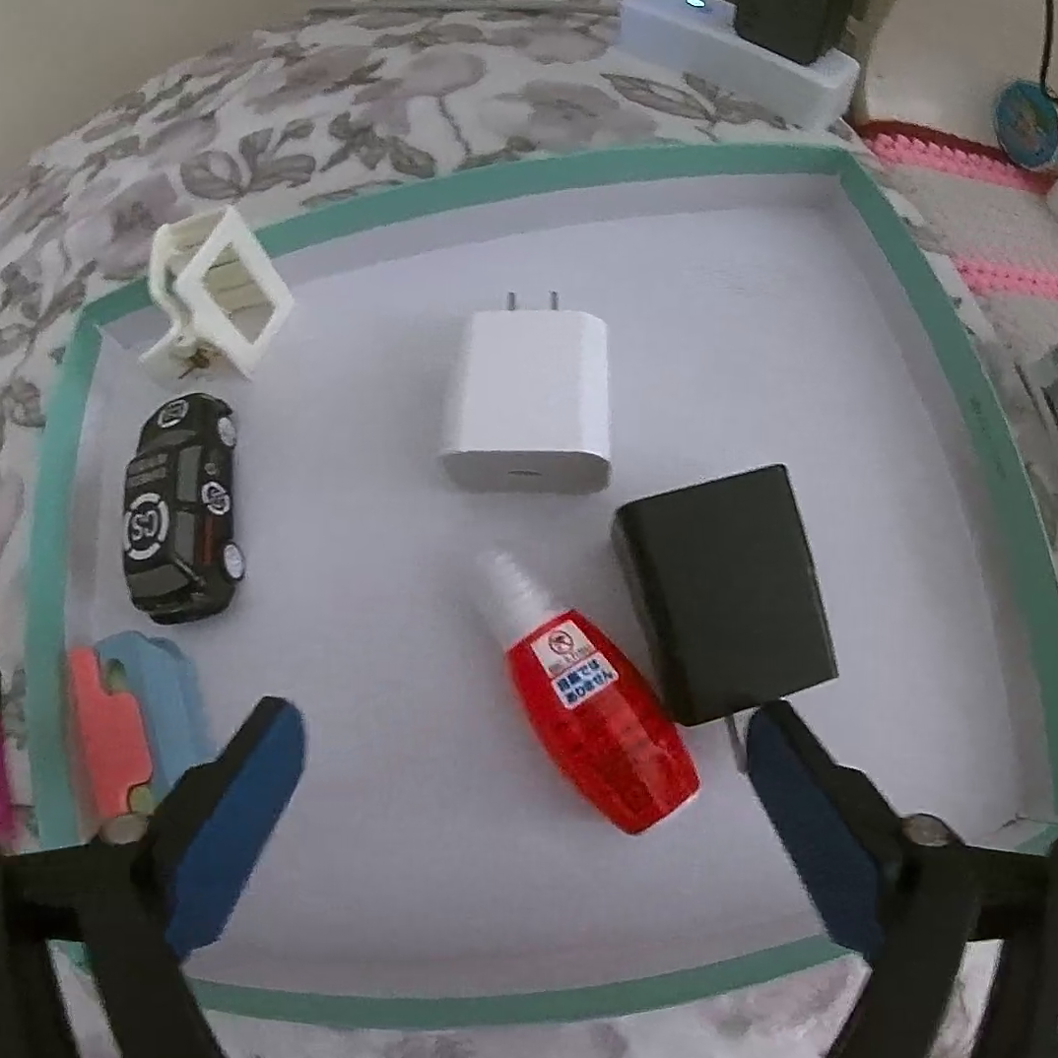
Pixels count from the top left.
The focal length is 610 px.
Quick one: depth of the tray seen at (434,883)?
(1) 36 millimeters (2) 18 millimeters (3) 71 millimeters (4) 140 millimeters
4
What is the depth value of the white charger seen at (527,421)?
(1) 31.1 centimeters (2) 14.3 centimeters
2
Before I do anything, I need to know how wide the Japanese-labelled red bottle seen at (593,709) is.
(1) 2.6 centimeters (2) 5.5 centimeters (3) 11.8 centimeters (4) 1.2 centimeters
1
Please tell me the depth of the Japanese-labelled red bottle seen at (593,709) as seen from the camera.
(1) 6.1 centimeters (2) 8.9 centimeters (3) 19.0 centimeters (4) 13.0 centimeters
4
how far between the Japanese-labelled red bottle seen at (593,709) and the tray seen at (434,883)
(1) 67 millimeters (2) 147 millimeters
1
